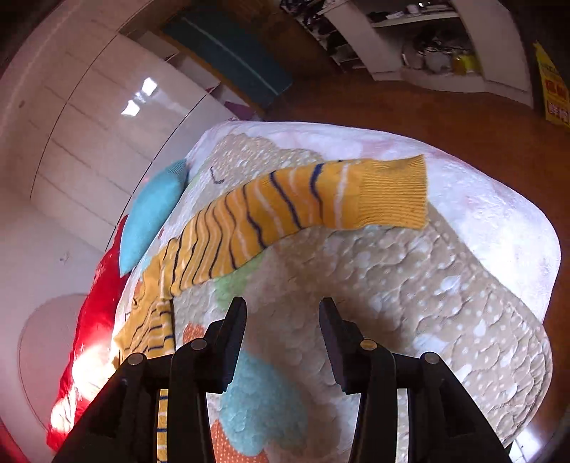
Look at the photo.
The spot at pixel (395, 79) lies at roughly 41.1 in from the camera.
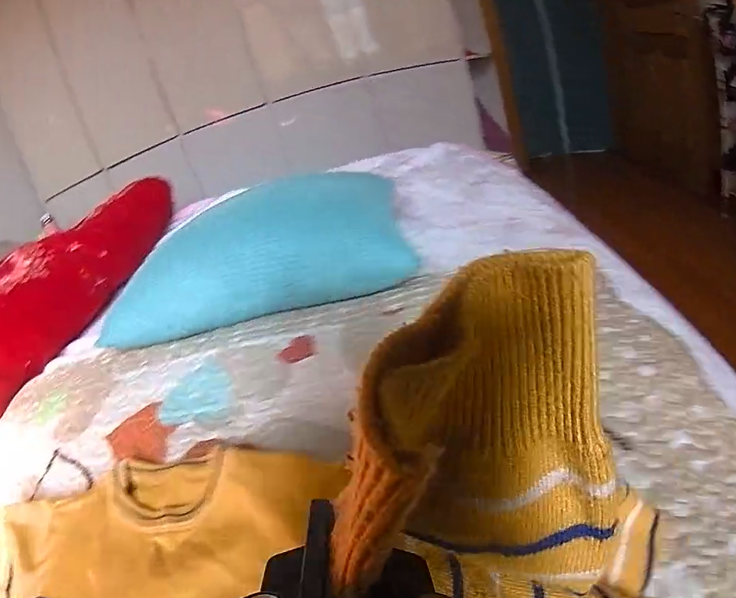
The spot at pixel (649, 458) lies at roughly 11.0 in from the camera.
